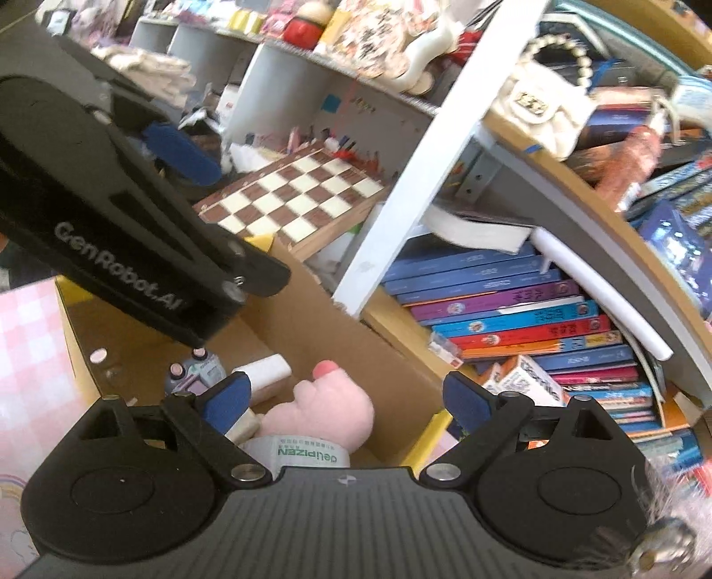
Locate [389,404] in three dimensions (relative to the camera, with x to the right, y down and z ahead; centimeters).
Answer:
(4.1, 9.7, 28.7)

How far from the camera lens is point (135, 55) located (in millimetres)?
271

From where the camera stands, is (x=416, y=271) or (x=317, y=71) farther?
(x=317, y=71)

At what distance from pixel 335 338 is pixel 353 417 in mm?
78

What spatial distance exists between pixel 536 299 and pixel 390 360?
0.789 ft

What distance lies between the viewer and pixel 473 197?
1.849 ft

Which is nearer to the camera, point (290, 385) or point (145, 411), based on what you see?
point (145, 411)

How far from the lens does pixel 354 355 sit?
297 mm

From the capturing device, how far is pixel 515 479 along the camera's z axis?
0.162 feet

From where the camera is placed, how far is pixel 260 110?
59.1 centimetres

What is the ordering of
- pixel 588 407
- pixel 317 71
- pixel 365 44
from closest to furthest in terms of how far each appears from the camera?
pixel 588 407, pixel 365 44, pixel 317 71

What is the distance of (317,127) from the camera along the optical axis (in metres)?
0.719

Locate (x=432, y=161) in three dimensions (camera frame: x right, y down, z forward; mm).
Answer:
(94, -144, 326)

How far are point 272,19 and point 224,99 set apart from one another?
0.746 ft

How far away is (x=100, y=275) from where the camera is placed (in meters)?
0.060

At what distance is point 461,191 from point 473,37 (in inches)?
11.57

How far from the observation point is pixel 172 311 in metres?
0.074

